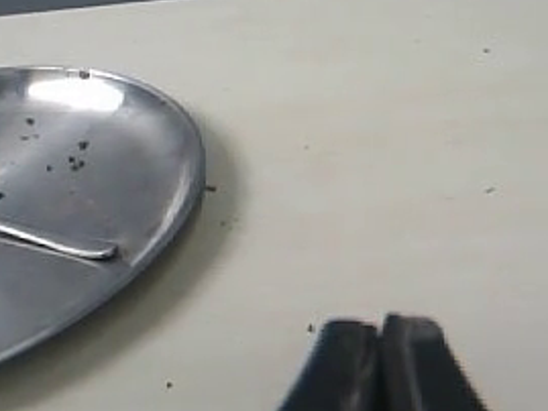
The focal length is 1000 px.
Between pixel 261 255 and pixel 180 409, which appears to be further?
pixel 261 255

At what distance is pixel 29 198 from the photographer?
0.50 m

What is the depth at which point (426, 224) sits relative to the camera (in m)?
0.44

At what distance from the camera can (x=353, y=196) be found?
46.7cm

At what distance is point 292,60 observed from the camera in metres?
0.58

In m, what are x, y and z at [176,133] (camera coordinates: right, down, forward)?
(-0.048, -0.036, 0.506)

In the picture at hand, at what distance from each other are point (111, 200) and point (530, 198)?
195 millimetres

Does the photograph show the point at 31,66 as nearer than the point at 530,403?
No

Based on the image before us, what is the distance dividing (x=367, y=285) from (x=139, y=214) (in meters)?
0.12

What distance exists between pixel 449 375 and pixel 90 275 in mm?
356

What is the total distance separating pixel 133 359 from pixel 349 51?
0.26m

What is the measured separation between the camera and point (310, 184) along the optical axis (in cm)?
47.9

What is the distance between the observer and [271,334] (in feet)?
1.31

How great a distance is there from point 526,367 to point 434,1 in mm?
319

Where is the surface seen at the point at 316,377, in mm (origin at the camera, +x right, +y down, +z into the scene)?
(4, 17, 101)

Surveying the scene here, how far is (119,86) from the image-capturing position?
21.59 inches

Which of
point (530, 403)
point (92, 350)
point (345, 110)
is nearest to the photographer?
point (530, 403)

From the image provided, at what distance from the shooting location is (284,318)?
0.41 meters

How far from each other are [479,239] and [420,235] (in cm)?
2.6

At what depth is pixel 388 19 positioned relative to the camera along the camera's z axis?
0.61m

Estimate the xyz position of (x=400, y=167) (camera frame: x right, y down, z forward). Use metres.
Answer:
(0.061, -0.018, 0.480)

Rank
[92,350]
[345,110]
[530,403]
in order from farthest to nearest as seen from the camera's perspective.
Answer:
[345,110]
[92,350]
[530,403]

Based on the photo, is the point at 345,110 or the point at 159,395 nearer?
the point at 159,395
